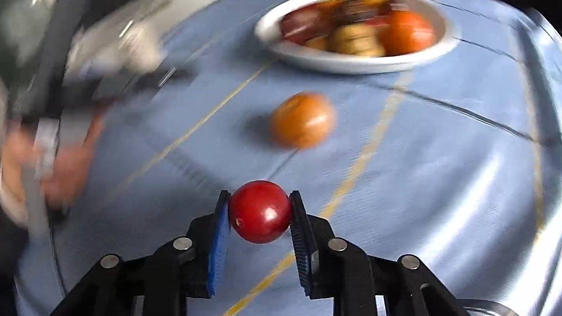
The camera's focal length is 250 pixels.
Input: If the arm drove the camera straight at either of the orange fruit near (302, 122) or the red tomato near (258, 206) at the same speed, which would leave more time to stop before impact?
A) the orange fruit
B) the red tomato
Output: A)
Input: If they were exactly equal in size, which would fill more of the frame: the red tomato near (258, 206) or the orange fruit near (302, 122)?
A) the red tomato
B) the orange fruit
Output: A)
